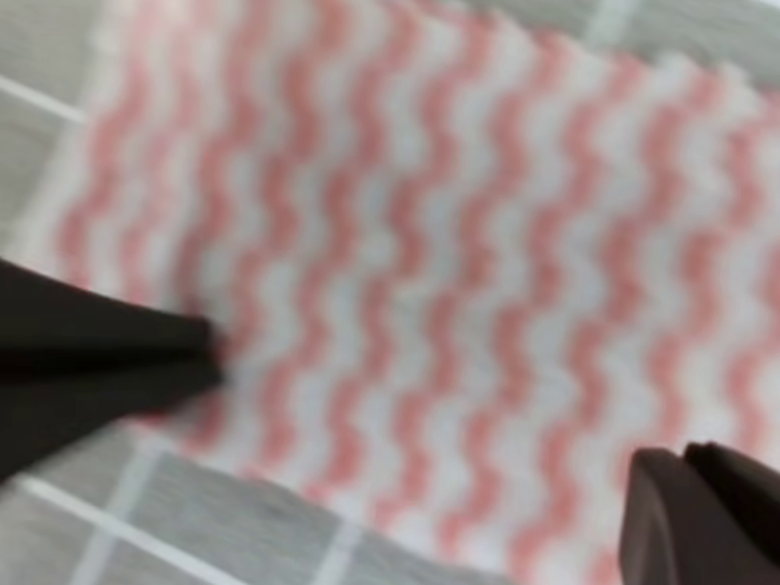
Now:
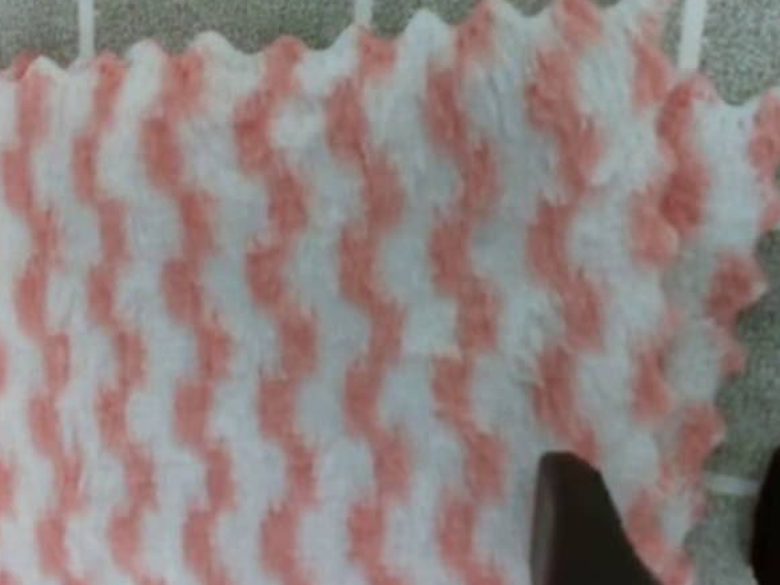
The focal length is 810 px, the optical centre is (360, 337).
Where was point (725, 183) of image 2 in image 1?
out of view
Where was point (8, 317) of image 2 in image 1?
[434, 222]
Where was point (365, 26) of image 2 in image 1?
out of view
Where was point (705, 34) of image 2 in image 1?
out of view
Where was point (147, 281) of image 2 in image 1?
[571, 232]
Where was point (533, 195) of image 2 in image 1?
out of view
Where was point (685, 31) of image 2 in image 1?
out of view
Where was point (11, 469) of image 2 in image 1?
[381, 347]
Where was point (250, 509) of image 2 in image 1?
[588, 443]
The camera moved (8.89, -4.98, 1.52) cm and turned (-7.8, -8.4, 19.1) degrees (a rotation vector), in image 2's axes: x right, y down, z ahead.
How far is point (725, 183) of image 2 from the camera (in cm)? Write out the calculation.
Match in image 1: out of view, so can't triangulate
Estimated depth ≈ 11.3 cm
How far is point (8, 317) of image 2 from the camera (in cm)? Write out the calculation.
Match in image 1: (434, 222)
Lens distortion: small
Without the rotation = (434, 222) rotated by (7.8, 8.4, -19.1) degrees = (495, 65)
Shift in x = 495 - 8 = 487 px
Pixels from centre = 495 - 360 = 135 px
Depth = (focal length * move right - pixels from centre * move ahead) / shift = (810 * 8.89 - 135 * 1.52) / 487 = (7200.9 - 205.2) / 487 = 6995.7 / 487 = 14.4 cm
